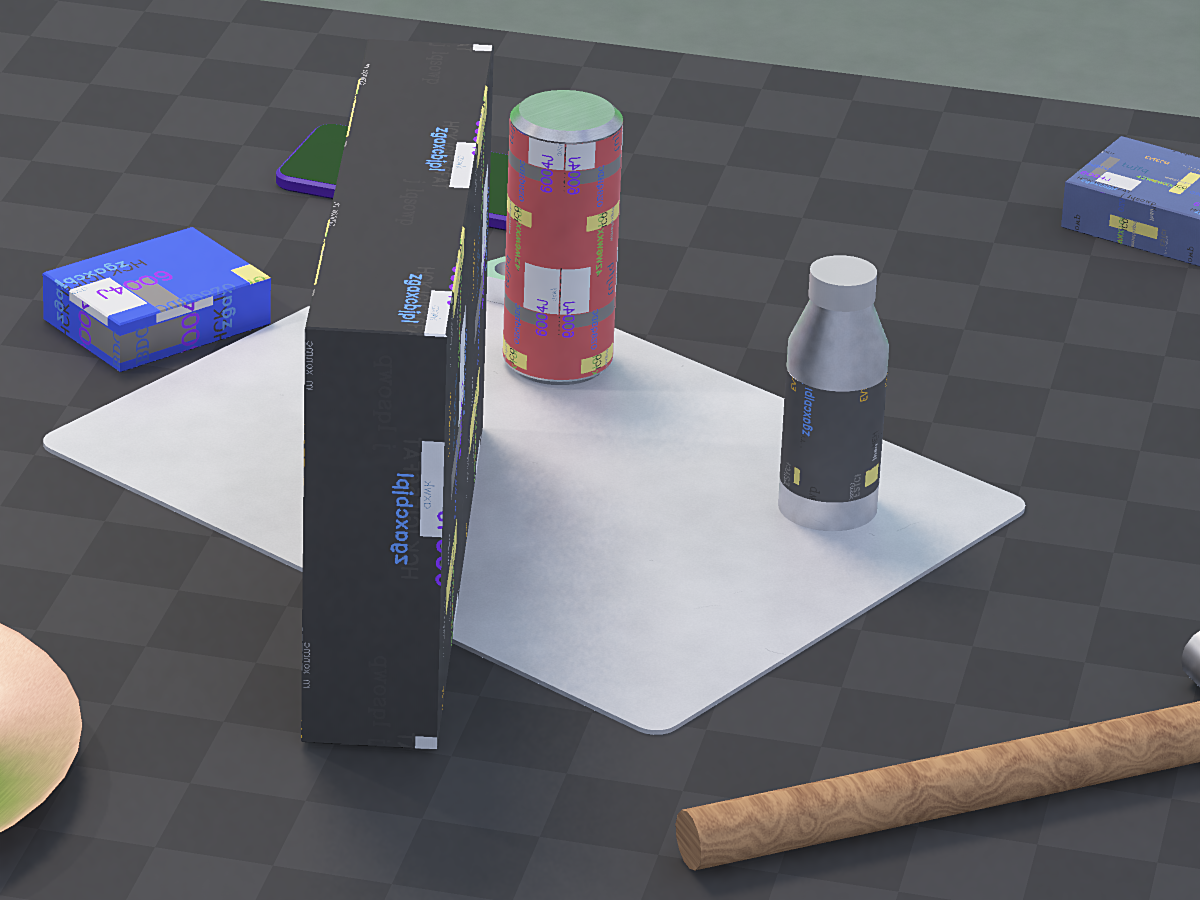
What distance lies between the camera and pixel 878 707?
2118mm

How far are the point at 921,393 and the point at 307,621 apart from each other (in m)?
0.44

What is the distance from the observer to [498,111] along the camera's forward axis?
263.1 centimetres

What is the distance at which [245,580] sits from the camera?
7.192 ft

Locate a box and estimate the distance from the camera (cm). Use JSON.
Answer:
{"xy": [156, 299], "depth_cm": 236.8}

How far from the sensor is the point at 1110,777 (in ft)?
6.76

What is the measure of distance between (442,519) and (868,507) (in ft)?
0.97

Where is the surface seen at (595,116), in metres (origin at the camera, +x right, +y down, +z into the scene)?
(-0.002, -0.156, 2.308)

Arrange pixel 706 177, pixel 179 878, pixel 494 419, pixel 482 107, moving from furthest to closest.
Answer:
1. pixel 706 177
2. pixel 494 419
3. pixel 482 107
4. pixel 179 878

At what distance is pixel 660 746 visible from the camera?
208.5 cm

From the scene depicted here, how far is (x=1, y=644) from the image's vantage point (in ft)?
6.90

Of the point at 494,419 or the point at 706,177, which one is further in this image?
the point at 706,177

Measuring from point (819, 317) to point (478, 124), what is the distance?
0.18 metres

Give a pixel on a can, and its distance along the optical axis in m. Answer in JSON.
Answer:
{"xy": [562, 236], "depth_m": 2.315}

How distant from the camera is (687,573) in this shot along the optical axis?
220.7cm

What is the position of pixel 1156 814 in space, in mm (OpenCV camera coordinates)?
(231, 151, 2053)

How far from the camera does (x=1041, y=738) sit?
2053mm

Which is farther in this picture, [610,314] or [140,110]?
[140,110]

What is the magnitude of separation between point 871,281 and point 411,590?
0.953ft
